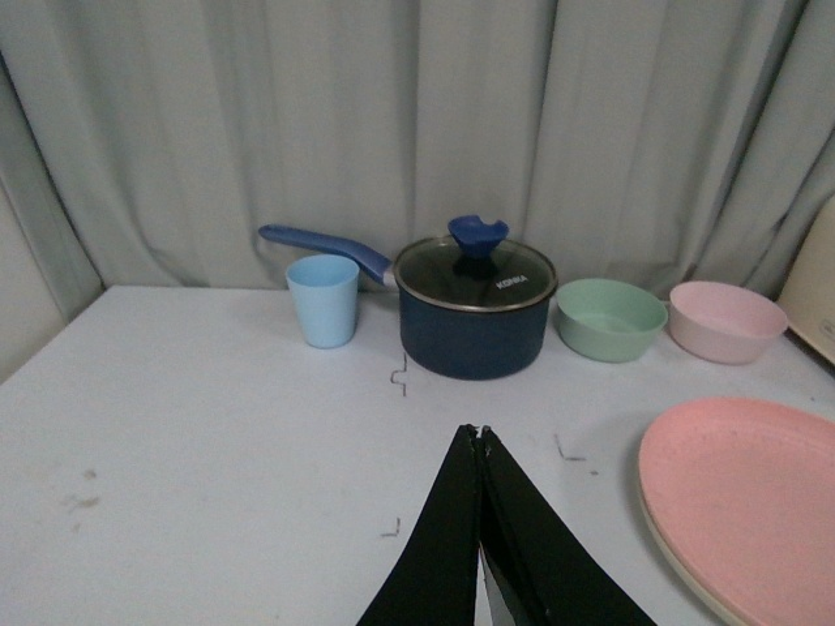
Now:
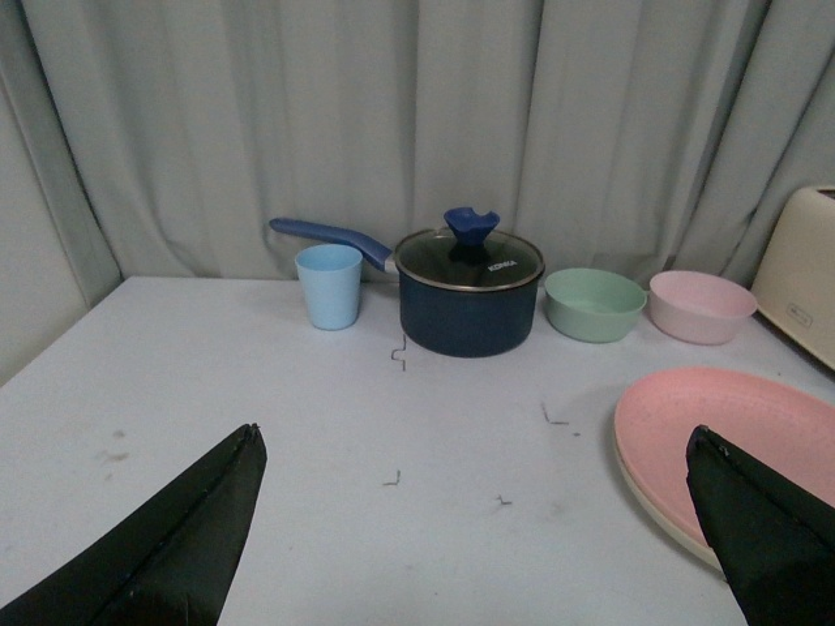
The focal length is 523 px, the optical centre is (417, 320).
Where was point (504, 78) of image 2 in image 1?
[514, 74]
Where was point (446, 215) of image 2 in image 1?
[450, 225]
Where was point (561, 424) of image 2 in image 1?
[577, 460]
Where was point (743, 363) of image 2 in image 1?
[772, 386]
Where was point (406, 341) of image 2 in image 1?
[407, 360]
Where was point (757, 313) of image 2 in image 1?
[788, 331]
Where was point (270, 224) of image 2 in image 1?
[260, 232]
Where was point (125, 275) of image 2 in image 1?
[107, 285]
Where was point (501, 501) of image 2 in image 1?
hidden
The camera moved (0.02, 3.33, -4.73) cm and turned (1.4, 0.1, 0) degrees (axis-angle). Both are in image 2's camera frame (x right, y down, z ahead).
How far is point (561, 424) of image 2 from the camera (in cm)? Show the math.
Match in image 1: (577, 460)
Lens distortion: small
Corrected for the turn = (577, 460) rotated by (-1.4, -0.1, 0) degrees = (577, 474)
Disparity in y = 474 - 424 = 50 px
Pixels from centre = 474 - 320 = 154 px
Depth = (focal length × move down - pixels from centre × move ahead) / disparity = (523 × 3.33 - 154 × (-4.73)) / 50 = (1741.59 - (-728.42)) / 50 = 2470.01 / 50 = 49.4 cm
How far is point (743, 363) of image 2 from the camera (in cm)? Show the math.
Match in image 1: (772, 386)
Lens distortion: small
Corrected for the turn = (772, 386) rotated by (-1.4, -0.1, 0) degrees = (772, 399)
Disparity in y = 399 - 363 = 36 px
Pixels from centre = 399 - 320 = 79 px
Depth = (focal length × move down - pixels from centre × move ahead) / disparity = (523 × 3.33 - 79 × (-4.73)) / 36 = (1741.59 - (-373.67)) / 36 = 2115.26 / 36 = 58.8 cm
